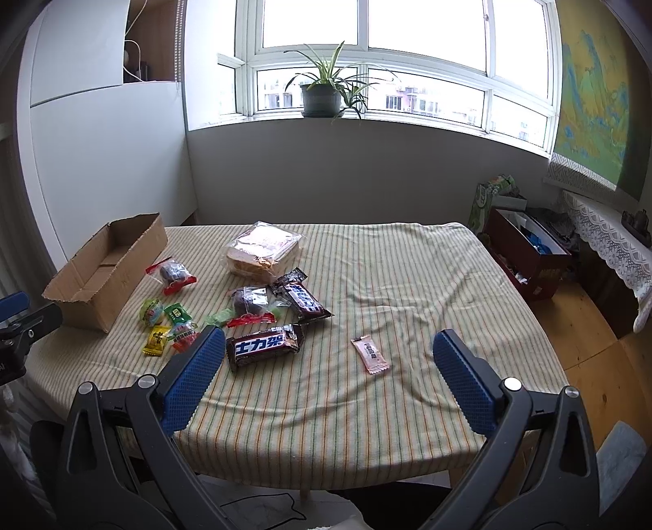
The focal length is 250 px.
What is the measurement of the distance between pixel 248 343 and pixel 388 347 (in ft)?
0.474

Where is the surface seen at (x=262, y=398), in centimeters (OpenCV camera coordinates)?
(-6.0, 13.0, 20.0)

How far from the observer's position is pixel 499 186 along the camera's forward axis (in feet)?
2.353

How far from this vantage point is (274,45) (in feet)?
3.578

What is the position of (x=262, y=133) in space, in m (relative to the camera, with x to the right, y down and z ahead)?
(-0.219, -0.413, 0.749)

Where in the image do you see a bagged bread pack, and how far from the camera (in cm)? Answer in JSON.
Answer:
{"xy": [265, 246], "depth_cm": 35.2}

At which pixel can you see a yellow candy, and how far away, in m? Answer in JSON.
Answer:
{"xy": [157, 340], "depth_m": 0.232}

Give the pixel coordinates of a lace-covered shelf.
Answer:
(607, 240)

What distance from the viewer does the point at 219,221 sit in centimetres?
92.8

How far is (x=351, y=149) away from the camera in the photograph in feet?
2.549

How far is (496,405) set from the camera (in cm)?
5.3

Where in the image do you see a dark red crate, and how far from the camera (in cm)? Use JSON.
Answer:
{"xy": [530, 261], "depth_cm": 55.0}

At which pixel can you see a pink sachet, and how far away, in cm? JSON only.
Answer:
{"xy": [370, 354], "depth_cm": 23.8}

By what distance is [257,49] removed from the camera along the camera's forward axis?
1.077m

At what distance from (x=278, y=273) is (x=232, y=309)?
0.082 m

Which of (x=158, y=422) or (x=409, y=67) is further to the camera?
(x=409, y=67)

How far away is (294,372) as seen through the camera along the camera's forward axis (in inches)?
8.92

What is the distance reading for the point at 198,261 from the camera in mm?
381

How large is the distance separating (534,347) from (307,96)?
0.862 metres

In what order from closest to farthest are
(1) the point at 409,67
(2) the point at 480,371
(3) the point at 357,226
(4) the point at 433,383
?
1. (2) the point at 480,371
2. (4) the point at 433,383
3. (3) the point at 357,226
4. (1) the point at 409,67

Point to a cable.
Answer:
[274, 495]

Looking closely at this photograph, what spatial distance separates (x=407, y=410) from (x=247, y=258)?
0.881ft
